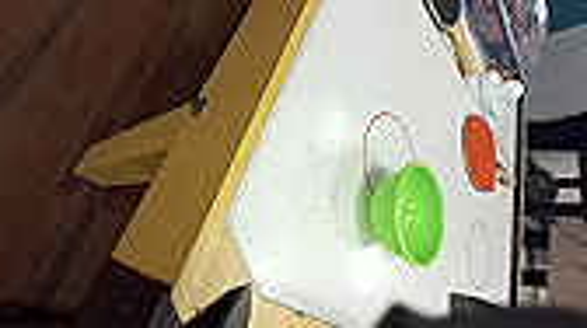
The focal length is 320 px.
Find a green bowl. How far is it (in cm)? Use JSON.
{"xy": [410, 211], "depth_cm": 37.8}
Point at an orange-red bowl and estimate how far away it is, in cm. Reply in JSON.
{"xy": [476, 151], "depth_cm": 60.5}
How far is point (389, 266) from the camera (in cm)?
37.9
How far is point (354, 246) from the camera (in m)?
0.337
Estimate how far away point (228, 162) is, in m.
0.230
